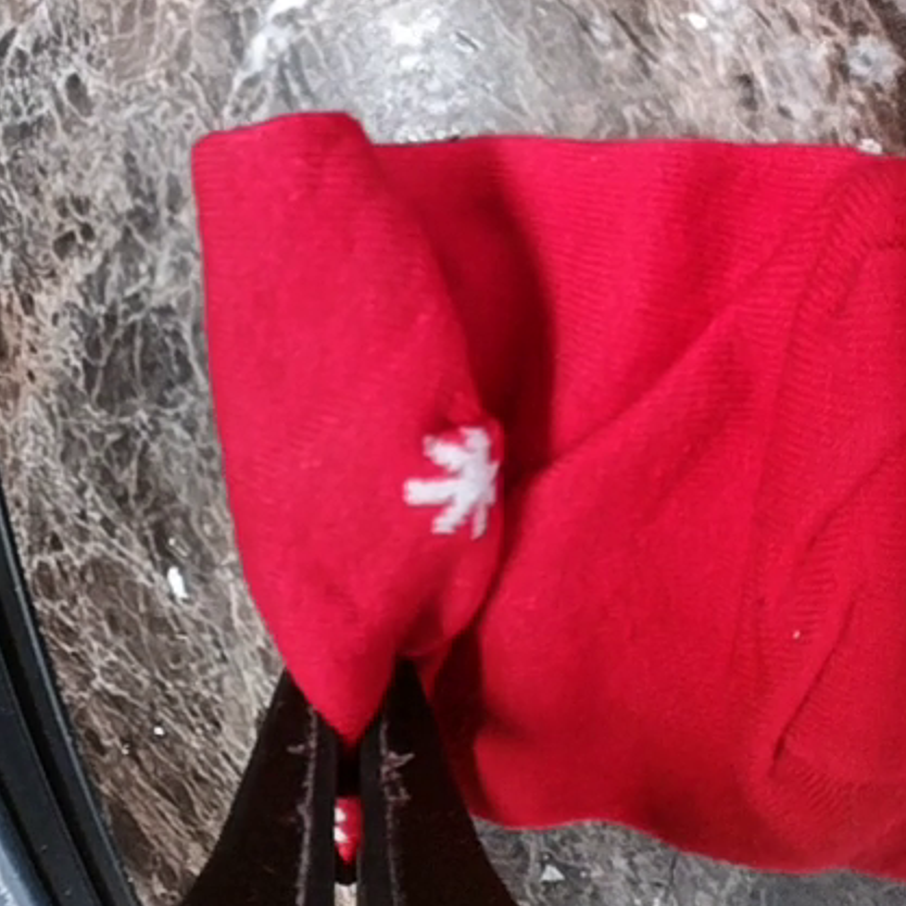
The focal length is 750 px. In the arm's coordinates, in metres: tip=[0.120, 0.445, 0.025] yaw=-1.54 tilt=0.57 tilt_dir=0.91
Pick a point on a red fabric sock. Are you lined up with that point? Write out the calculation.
Red fabric sock: pixel (744, 620)
Going straight down, the gripper lands at: (402, 636)
Error right in the picture ≈ 0.040 m
Error up in the picture ≈ 0.017 m
Picture right, in the arm's axes = (cos(yaw), sin(yaw)) = (cos(-1.54), sin(-1.54)) = (0.031, -1.000)
Picture up, in the arm's axes = (-sin(yaw), cos(yaw)) = (1.000, 0.031)
Move = error right × picture right + error up × picture up = 0.040 × (0.031, -1.000) + 0.017 × (1.000, 0.031) = (0.018, -0.039) m
Goal = tip + move = (0.120, 0.445) + (0.018, -0.039) = (0.138, 0.406) m
Length of the move = √(0.018² + (-0.039)²) = 0.043 m
Lined up (within 0.02 m)? 0.043 ≥ 0.02, so no
